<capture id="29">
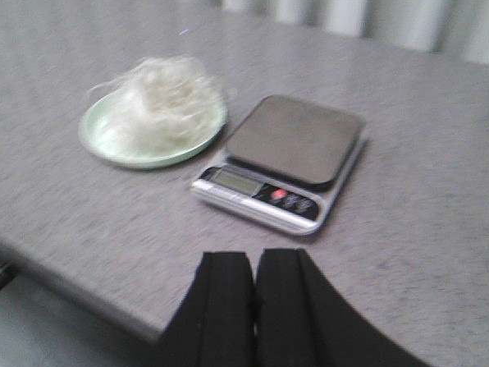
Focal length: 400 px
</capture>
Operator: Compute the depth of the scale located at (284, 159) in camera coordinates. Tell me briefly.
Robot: Looks like 45 centimeters.
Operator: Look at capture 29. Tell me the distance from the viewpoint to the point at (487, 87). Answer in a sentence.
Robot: I'd say 63 centimeters.
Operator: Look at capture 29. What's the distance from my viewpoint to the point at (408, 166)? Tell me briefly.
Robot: About 49 centimeters.
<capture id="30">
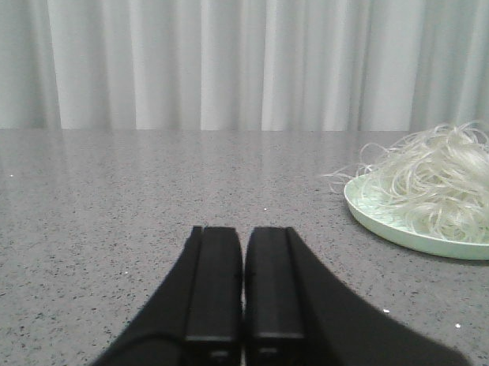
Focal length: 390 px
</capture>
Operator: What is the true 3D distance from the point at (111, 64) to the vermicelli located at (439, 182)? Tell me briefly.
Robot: Roughly 64 centimeters in a straight line.
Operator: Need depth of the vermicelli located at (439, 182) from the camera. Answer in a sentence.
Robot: It's about 35 centimeters away.
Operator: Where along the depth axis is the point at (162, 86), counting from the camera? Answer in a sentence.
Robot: It's 77 centimeters away.
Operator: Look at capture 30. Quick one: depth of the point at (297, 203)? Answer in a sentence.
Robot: I'd estimate 44 centimeters.
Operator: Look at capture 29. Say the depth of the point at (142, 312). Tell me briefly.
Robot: Looks like 35 centimeters.
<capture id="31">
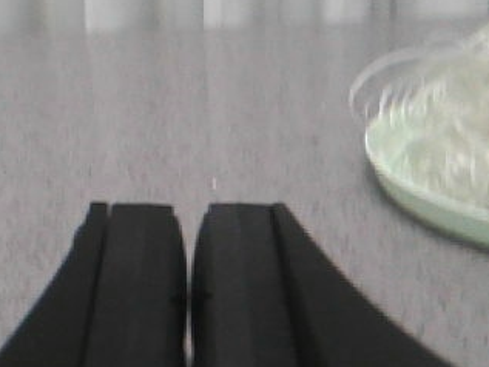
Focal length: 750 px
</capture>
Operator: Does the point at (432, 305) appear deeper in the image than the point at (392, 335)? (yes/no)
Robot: yes
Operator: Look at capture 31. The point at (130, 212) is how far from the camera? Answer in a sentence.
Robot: That's 11 centimeters.
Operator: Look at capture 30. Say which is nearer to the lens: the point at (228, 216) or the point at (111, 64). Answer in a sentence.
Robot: The point at (228, 216) sits closer.
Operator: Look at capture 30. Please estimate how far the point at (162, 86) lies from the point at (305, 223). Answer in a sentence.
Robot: They're about 50 centimeters apart.
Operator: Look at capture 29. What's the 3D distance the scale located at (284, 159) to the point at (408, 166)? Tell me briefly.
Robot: Around 16 centimeters.
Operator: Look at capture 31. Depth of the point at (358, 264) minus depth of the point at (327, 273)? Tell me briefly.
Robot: 25 centimeters behind.
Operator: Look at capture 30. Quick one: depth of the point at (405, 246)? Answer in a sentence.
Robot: I'd estimate 34 centimeters.
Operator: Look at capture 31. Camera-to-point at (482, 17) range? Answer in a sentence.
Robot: It's 79 centimeters away.
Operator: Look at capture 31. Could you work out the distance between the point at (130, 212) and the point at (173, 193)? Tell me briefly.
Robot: Approximately 30 centimeters.
